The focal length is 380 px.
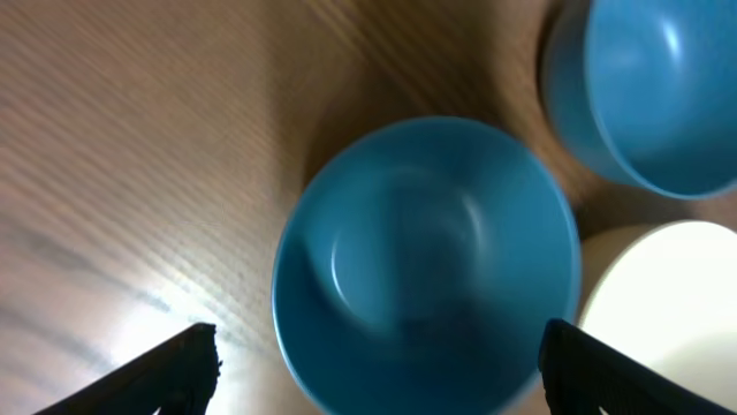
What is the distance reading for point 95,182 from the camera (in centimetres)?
20.5

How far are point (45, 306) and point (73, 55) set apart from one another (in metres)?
0.137

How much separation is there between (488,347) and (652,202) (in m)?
0.199

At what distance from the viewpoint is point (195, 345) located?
8.5 centimetres

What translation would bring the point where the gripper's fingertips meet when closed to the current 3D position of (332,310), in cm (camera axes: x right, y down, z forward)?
(-2.3, 3.1, 14.2)

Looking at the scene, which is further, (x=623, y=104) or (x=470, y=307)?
(x=623, y=104)

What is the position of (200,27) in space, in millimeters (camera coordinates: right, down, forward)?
(-97, -104, 212)

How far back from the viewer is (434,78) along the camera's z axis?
251 millimetres

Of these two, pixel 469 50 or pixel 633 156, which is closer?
pixel 469 50

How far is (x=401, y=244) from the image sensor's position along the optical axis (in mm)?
250

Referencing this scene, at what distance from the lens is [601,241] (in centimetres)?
25.4

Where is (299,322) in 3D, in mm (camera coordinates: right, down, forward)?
(-38, 61, 201)

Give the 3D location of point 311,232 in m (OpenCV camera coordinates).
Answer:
(-0.035, 0.014, 0.222)

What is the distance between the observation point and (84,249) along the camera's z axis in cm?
20.6

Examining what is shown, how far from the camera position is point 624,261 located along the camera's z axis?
0.225 m

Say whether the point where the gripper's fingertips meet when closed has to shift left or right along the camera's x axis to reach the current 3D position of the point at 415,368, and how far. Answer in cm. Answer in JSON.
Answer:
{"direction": "right", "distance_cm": 2.9}

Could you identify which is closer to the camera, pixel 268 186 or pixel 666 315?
pixel 268 186

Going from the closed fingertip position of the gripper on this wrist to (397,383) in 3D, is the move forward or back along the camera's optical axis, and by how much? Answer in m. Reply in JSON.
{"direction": "forward", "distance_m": 0.130}

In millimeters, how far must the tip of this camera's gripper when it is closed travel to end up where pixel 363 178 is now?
151

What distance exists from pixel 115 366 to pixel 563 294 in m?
0.263

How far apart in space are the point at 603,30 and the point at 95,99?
34.6 centimetres

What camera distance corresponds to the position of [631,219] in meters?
0.305

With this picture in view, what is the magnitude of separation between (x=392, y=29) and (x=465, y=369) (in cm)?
22.0

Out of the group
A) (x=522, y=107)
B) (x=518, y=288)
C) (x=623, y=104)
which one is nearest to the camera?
(x=518, y=288)

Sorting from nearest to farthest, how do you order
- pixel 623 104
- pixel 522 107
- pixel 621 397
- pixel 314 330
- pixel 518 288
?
pixel 621 397 < pixel 314 330 < pixel 518 288 < pixel 522 107 < pixel 623 104

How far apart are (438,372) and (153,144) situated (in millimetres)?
218

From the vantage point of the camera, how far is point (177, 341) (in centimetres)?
8.0
